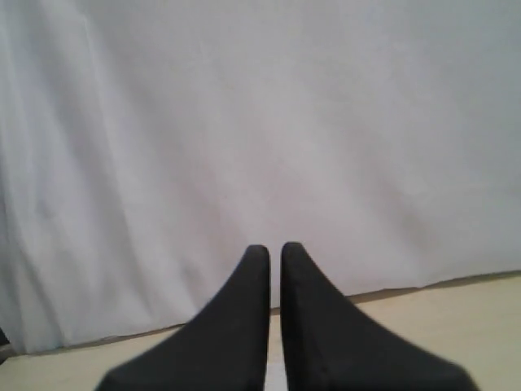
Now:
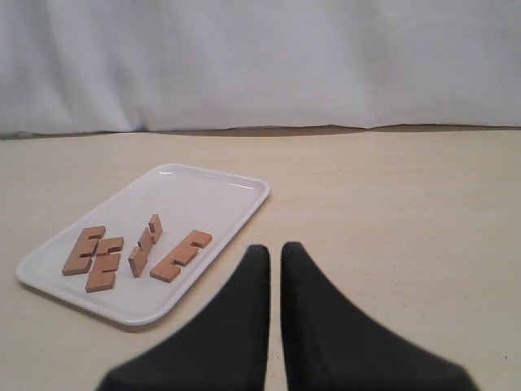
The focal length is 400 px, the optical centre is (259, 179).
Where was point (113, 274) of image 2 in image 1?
out of view
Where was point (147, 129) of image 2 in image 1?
hidden
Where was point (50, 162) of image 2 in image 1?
hidden
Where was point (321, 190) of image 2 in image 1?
hidden
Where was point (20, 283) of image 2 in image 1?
out of view
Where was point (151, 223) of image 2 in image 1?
out of view
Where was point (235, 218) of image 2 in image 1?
out of view
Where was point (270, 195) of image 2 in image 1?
hidden
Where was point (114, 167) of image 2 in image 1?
hidden
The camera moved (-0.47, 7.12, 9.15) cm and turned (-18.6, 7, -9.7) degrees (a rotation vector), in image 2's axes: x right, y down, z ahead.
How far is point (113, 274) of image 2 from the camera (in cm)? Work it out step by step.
Same point in image 1: out of view, so can't triangulate
Estimated depth ≈ 41.6 cm
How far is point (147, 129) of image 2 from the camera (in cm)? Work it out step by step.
Same point in image 1: hidden, so can't triangulate
Estimated depth ≈ 74.5 cm
